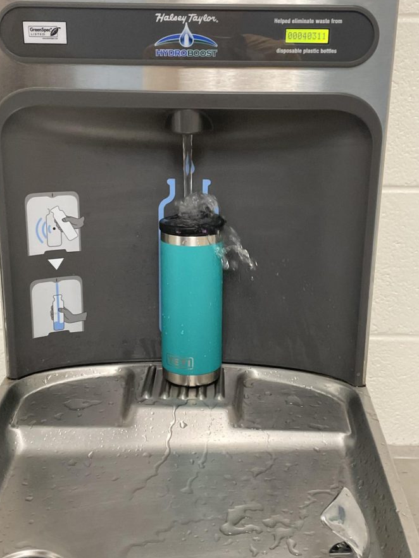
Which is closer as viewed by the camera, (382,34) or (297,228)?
(382,34)

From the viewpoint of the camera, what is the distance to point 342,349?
2.83 feet

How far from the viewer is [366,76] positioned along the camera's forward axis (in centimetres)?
72

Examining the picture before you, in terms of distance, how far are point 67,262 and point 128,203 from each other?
0.11 meters

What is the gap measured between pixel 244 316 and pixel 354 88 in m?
0.32

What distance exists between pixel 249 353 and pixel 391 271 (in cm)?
23

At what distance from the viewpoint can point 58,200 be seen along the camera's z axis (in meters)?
0.83

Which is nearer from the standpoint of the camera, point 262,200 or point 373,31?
point 373,31

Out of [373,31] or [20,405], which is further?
[20,405]

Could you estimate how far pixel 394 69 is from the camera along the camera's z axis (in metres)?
0.85

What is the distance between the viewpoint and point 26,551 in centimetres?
65

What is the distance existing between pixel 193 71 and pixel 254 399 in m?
0.41

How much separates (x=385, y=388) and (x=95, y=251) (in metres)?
0.46

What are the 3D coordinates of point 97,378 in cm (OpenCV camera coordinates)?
(-15, 13, 90)

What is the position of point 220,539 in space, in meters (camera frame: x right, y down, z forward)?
(0.01, 0.26, 0.67)

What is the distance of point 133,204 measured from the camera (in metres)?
0.86

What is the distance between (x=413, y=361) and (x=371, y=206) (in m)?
0.29

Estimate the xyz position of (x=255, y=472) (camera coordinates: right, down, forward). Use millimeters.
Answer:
(52, 218, 767)

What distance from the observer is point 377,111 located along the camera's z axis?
0.74m

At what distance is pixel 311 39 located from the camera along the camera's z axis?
705mm

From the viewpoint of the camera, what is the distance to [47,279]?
86 cm
